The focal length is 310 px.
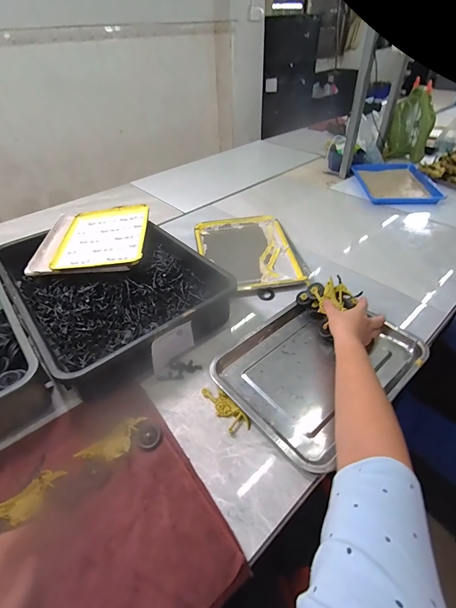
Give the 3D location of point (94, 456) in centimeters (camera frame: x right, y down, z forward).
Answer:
(-19.8, 22.6, 45.4)

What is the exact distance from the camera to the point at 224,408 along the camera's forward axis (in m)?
0.512

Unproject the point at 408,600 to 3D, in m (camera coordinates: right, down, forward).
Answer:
(0.112, 0.184, 0.190)

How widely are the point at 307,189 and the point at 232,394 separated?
0.970m

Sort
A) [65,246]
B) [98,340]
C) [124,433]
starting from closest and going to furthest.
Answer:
[124,433], [98,340], [65,246]

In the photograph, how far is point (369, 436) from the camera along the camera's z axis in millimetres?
367

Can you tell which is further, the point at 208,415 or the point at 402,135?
the point at 402,135

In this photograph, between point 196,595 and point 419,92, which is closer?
point 196,595

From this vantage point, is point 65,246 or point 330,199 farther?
point 330,199

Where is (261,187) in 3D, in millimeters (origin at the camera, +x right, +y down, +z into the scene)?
(132, -466, 1229)

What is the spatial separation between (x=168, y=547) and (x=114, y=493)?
99 millimetres

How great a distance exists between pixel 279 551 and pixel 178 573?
125 mm

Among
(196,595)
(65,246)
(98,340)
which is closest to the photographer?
(196,595)

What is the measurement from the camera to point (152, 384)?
0.551 meters

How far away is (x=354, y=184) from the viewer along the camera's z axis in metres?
1.166

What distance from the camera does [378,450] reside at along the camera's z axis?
0.354 meters

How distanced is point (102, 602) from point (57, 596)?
0.048 meters

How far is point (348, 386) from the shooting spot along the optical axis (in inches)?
17.06

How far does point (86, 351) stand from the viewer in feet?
1.934

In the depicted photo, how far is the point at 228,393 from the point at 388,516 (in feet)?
0.979

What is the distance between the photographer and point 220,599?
0.342 meters

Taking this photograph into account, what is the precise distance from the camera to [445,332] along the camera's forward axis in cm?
69.8

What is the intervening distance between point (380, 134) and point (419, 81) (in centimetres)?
22.2
